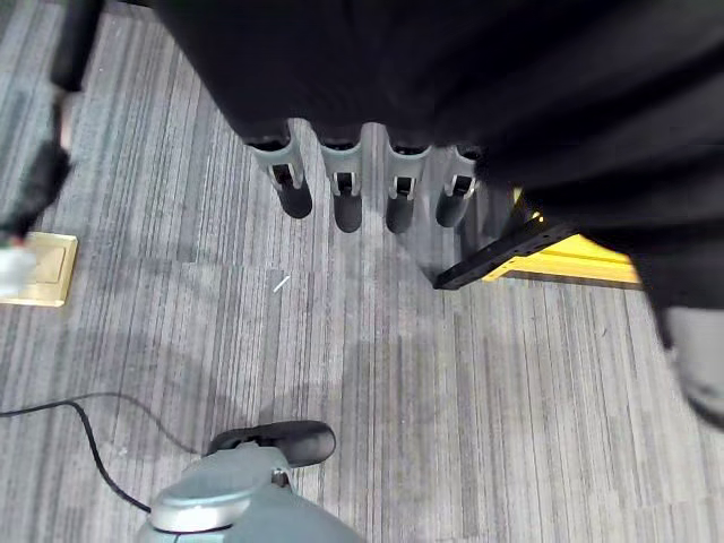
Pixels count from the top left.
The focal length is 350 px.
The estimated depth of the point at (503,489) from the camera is 64 cm.
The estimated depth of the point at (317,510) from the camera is 27 cm.
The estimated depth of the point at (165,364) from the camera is 56 cm.
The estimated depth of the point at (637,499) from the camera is 70 cm.
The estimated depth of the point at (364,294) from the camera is 65 cm.
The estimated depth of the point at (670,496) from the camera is 73 cm.
